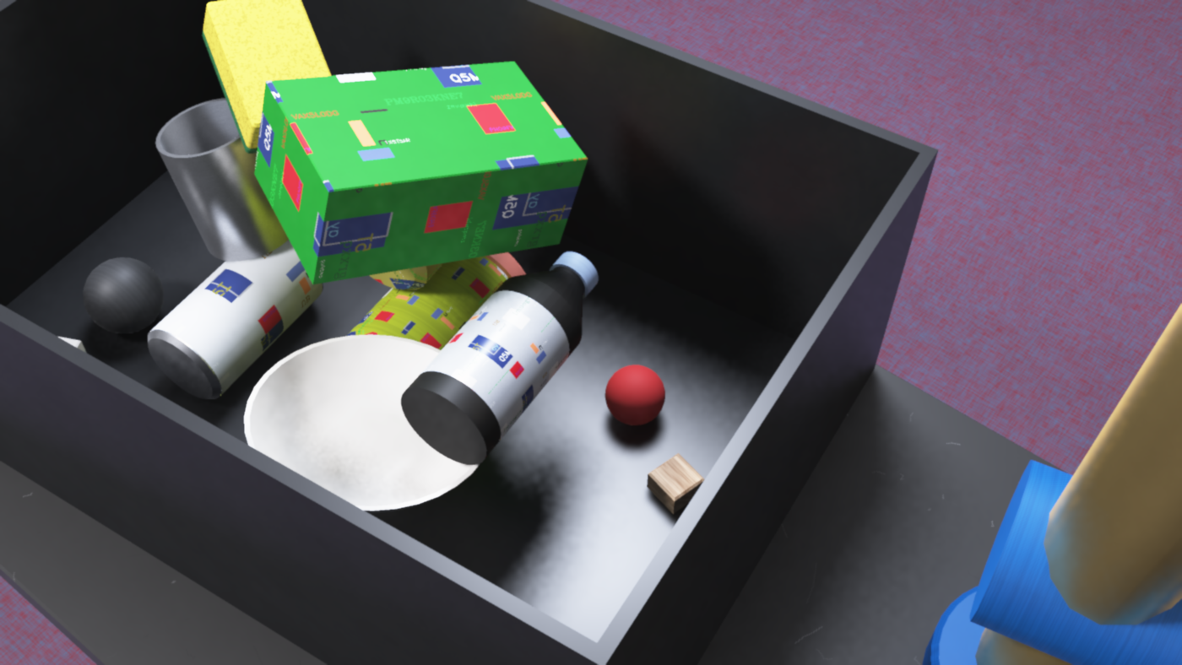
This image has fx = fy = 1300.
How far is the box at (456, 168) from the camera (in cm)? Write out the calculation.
Physical size ≈ 19.9 cm
Opposite edges: (260, 184), (587, 159)
Size in pixels = sqrt((587 - 260)^2 + (184 - 159)^2) = 328 px
Distance from the camera = focal length * physical size / size in pixels = 1300 * 19.9 / 328 = 78.9 cm
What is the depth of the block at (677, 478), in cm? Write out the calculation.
Physical size ≈ 3.1 cm
Opposite edges: (658, 498), (690, 466)
Size in pixels = sqrt((690 - 658)^2 + (498 - 466)^2) = 45 px
Distance from the camera = focal length * physical size / size in pixels = 1300 * 3.1 / 45 = 89.6 cm
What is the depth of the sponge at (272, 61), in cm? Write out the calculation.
Physical size ≈ 7.1 cm
Opposite edges: (219, 82), (318, 45)
Size in pixels = sqrt((318 - 219)^2 + (82 - 45)^2) = 106 px
Distance from the camera = focal length * physical size / size in pixels = 1300 * 7.1 / 106 = 87.1 cm
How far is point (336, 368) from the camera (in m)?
0.852
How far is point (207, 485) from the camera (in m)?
0.705
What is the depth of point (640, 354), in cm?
97.1
